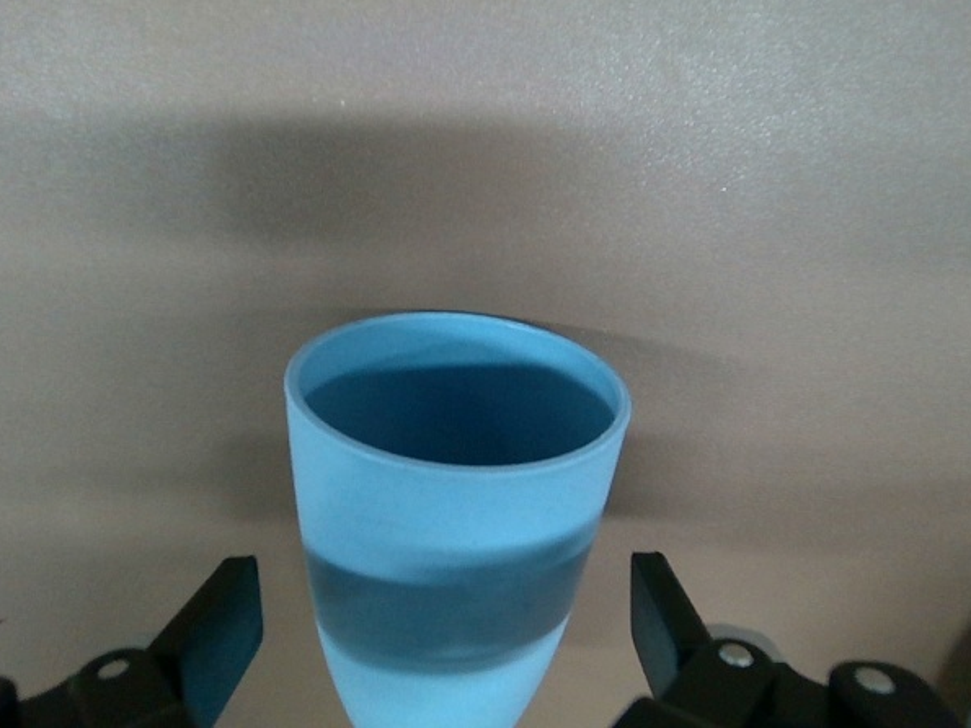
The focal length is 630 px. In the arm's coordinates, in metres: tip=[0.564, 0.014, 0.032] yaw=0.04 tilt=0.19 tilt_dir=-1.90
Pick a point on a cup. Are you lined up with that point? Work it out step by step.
Cup: pixel (457, 435)
Where the gripper would land: (447, 568)
Error right in the picture ≈ 0.000 m
Error up in the picture ≈ 0.024 m
Picture right, in the arm's axes = (cos(yaw), sin(yaw)) = (cos(0.04), sin(0.04)) = (0.999, 0.040)
Picture up, in the arm's axes = (-sin(yaw), cos(yaw)) = (-0.040, 0.999)
Move = error right * picture right + error up * picture up = 0.000 * (0.999, 0.040) + 0.024 * (-0.040, 0.999) = (-0.001, 0.024) m
Goal = tip + move = (0.564, 0.014) + (-0.001, 0.024) = (0.563, 0.038) m
Distance to move = sqrt((-0.001)^2 + 0.024^2) = 0.024 m
Lined up (within 0.02 m)? 0.024 >= 0.02, so no
